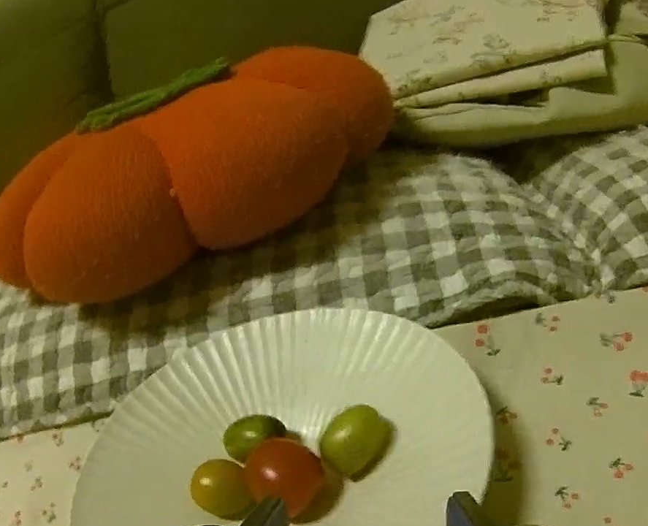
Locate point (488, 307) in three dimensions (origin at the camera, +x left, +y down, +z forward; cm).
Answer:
(-9.7, 2.5, 31.2)

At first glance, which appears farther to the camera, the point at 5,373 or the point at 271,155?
the point at 5,373

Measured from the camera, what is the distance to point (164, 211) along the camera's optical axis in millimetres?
336

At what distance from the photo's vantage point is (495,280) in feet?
1.00

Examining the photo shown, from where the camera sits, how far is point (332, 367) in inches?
11.89

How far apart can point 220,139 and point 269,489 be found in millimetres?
215

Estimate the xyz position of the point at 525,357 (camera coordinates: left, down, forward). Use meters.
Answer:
(-0.111, 0.050, 0.283)

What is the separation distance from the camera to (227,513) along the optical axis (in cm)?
24.6

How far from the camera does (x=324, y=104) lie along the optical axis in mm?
366

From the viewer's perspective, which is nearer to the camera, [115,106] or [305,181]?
[305,181]

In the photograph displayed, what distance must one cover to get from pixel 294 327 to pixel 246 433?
0.08 m

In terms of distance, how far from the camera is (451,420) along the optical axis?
23.3 cm

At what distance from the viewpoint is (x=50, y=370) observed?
0.37m

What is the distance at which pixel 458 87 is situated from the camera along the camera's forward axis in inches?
18.64

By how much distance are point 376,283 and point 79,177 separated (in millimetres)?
216

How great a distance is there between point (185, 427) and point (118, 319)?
0.12 meters
